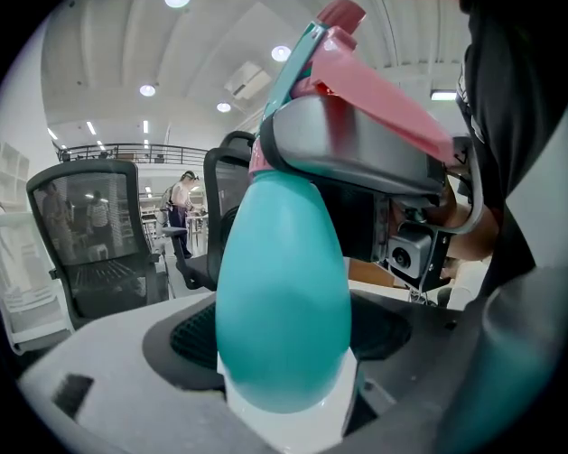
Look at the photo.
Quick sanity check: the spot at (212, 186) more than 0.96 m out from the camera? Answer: No.
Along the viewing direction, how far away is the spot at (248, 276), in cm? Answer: Approx. 7.0 cm.
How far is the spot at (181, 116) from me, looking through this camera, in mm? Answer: Approx. 3476 mm.
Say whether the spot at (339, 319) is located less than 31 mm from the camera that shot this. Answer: No.
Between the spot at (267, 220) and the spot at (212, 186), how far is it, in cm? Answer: Approx. 50.2 cm.
